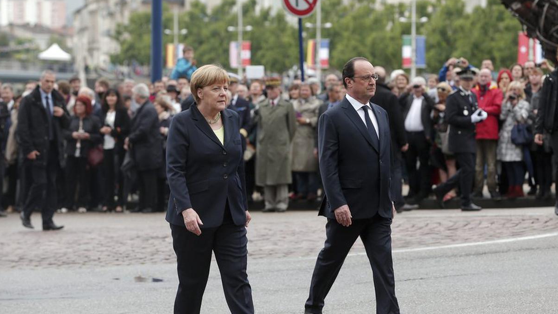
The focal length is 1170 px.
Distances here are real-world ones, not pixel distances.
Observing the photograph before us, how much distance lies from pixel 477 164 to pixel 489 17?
5427 centimetres

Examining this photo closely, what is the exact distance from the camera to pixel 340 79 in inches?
845

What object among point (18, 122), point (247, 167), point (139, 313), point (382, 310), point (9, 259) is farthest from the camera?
point (247, 167)

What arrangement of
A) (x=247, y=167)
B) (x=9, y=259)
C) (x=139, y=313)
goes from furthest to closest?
(x=247, y=167) → (x=9, y=259) → (x=139, y=313)

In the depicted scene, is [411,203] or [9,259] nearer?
[9,259]

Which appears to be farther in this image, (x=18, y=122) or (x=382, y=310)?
(x=18, y=122)

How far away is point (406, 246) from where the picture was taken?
39.3ft

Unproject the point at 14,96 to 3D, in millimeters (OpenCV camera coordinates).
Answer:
(-4619, -1057, 20377)

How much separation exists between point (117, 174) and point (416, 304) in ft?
35.7

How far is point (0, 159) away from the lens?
18.9 metres

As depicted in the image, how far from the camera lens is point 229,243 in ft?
23.5

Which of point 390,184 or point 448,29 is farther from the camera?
point 448,29

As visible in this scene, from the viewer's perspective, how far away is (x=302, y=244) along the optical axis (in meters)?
12.7

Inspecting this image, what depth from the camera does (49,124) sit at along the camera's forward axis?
15.1m

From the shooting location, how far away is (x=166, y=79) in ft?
68.3

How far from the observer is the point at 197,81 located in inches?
281

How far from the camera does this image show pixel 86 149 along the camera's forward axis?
1880cm

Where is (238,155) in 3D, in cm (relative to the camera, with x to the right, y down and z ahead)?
(-25, -1, 725)

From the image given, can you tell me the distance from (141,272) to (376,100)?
192 inches

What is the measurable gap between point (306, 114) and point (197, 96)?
10.4m

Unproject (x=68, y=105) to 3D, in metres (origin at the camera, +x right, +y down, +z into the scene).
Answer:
(-3.49, -0.85, 19.40)

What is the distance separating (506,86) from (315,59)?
61.6 metres

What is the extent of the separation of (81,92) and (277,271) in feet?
28.6
